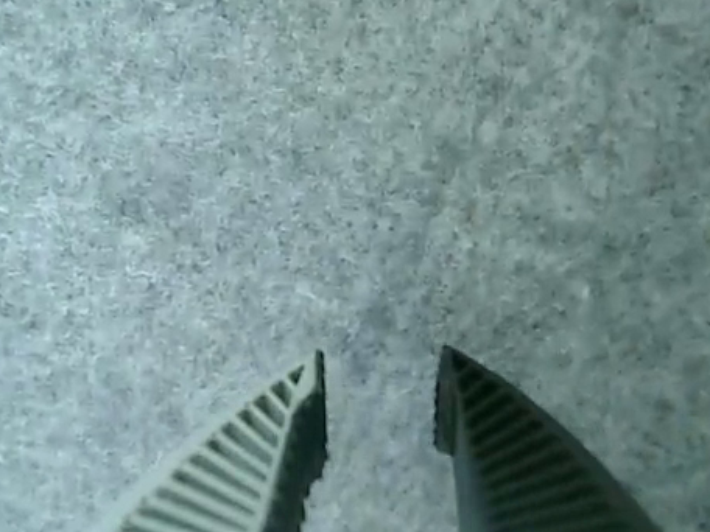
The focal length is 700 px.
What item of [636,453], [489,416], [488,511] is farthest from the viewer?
[636,453]

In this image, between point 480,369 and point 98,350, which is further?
point 98,350

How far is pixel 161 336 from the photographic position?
0.534 ft

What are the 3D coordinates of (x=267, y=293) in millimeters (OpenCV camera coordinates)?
(-20, 6, 161)

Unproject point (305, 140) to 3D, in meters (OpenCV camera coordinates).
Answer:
(-0.011, -0.029, 0.161)

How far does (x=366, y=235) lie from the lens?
0.525ft

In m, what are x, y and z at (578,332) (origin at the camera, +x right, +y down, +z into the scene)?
(0.050, 0.015, 0.156)

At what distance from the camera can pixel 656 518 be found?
15.4 centimetres

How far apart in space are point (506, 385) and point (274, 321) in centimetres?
6.0

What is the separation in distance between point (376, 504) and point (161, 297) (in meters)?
0.068

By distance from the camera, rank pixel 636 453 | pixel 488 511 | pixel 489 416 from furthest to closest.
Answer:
pixel 636 453, pixel 489 416, pixel 488 511

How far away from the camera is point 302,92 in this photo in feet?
0.530

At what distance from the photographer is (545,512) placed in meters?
0.089

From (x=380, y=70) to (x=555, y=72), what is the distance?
3.9 cm

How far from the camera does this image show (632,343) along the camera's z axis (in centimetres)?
15.5

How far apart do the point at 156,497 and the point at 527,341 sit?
9.1 cm

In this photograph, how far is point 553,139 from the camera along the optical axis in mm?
157

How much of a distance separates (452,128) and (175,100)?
64 millimetres

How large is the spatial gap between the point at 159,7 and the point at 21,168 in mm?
49

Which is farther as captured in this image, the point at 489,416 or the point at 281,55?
the point at 281,55

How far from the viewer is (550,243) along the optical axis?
0.515 ft

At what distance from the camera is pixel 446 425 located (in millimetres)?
125
